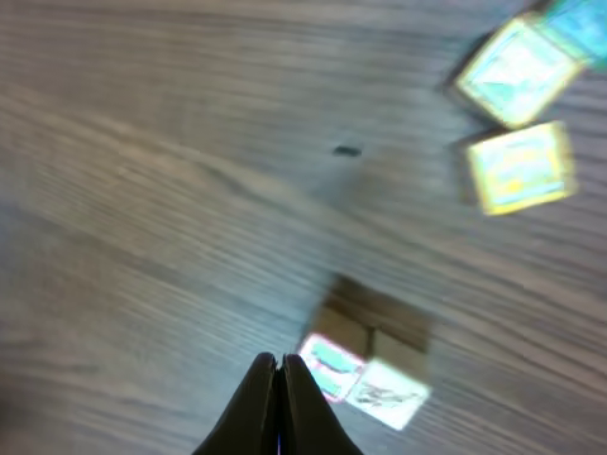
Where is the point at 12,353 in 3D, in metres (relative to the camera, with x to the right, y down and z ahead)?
(-0.212, 0.092, 0.283)

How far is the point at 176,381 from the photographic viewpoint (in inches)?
10.14

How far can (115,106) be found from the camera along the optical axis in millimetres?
218

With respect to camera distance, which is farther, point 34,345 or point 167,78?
point 34,345

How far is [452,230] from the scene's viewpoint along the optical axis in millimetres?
200

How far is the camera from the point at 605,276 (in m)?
0.192

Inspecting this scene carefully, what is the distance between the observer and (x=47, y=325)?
26.9cm

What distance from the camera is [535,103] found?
15.4 centimetres

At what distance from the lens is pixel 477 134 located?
0.615ft

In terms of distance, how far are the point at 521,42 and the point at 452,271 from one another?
0.103m

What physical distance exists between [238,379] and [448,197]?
0.524 ft

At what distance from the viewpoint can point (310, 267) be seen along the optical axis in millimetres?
220

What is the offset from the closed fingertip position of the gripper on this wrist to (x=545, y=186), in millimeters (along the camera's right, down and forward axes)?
(97, -50, 65)

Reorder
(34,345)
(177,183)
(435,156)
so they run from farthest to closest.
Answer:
1. (34,345)
2. (177,183)
3. (435,156)

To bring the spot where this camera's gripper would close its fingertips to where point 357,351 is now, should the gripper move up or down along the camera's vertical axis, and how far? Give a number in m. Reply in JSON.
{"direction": "down", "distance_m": 0.025}

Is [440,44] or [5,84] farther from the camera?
[5,84]

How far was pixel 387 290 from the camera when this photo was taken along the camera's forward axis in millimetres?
214

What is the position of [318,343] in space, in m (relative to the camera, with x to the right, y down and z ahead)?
(0.007, 0.055, 0.197)

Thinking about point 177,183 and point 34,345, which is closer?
point 177,183

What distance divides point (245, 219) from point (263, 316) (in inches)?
2.25

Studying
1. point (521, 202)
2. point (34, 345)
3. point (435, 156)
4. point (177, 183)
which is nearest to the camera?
point (521, 202)

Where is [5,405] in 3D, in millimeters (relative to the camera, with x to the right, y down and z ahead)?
(-228, 136, 298)

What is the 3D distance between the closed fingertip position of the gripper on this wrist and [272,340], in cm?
14.5

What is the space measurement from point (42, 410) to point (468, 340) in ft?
0.979

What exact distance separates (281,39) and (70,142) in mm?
136

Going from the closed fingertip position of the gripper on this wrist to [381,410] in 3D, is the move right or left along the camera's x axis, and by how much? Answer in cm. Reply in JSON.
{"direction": "right", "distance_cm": 4.3}

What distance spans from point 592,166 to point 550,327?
0.077 metres
